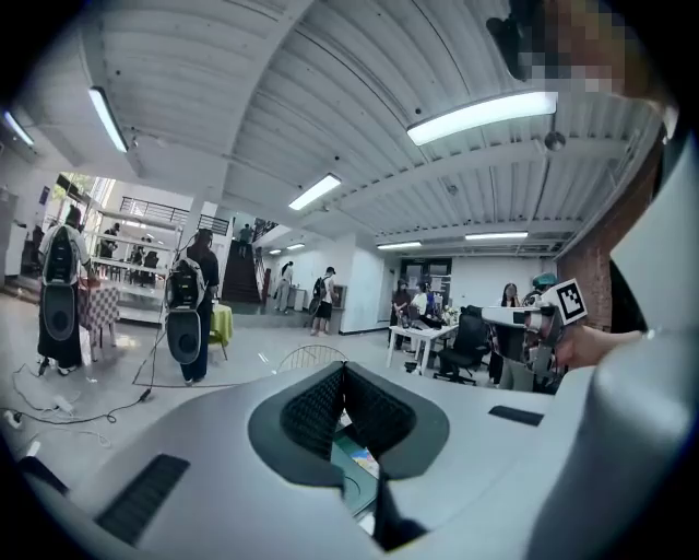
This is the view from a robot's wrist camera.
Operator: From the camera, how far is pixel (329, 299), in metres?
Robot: 3.822
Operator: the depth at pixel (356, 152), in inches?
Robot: 68.4
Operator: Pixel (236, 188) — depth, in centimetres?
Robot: 264.6
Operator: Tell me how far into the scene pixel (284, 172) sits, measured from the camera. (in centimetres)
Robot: 220.9
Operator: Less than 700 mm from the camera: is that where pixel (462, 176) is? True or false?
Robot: false
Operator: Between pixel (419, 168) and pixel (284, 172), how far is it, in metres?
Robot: 1.977
